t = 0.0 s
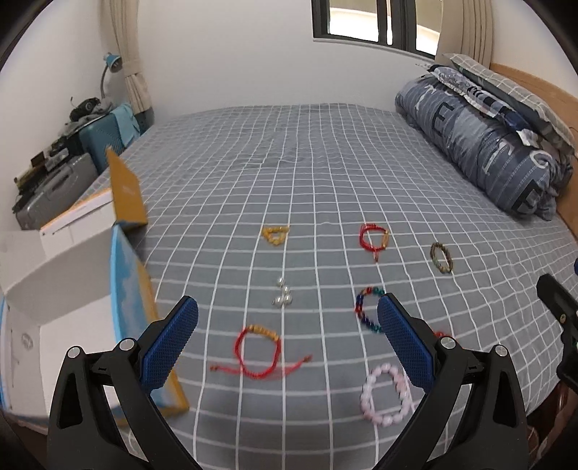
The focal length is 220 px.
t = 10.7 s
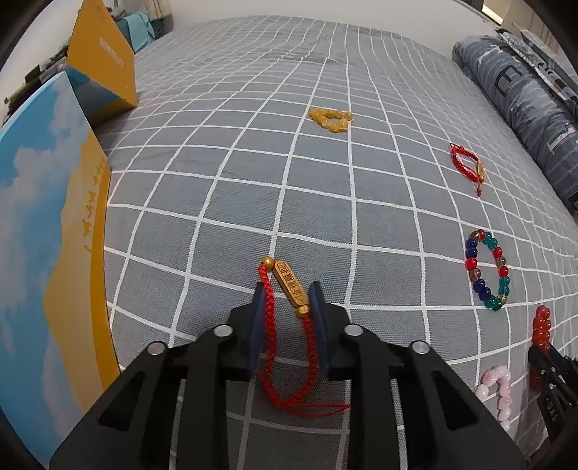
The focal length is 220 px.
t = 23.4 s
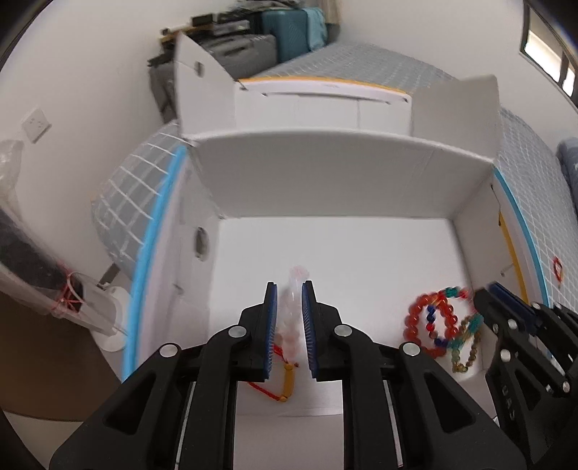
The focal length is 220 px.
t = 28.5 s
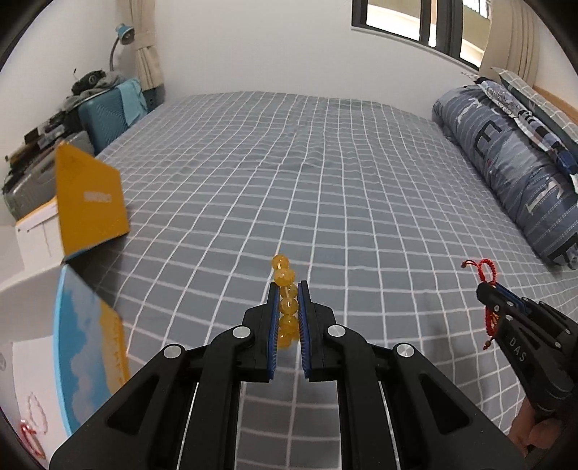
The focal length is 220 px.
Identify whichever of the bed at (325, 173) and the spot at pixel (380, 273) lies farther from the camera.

bed at (325, 173)

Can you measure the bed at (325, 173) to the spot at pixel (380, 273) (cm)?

28.8

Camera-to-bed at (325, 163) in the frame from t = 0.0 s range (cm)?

63.9

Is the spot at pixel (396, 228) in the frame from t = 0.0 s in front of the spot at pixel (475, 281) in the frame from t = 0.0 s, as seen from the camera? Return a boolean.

false

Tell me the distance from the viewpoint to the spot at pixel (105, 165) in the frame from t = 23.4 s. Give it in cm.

58.1

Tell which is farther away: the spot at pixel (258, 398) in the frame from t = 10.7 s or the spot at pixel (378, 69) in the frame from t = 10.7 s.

spot at pixel (378, 69) in the frame from t = 10.7 s

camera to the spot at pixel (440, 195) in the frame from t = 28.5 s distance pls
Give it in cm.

47.4

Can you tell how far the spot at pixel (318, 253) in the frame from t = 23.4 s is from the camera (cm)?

24.3

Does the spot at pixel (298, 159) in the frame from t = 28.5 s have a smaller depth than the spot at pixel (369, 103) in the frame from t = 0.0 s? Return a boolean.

true

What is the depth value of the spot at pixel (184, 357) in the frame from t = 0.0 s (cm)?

23.5

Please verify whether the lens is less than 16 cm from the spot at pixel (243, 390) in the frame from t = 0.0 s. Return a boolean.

false

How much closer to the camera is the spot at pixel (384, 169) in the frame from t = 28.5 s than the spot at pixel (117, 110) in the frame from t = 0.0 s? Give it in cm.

22.2

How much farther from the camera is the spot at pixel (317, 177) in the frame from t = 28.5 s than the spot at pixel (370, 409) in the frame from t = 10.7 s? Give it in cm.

43.9

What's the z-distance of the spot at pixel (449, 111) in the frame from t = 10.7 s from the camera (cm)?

31.4

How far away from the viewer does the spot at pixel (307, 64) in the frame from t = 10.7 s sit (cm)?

35.8

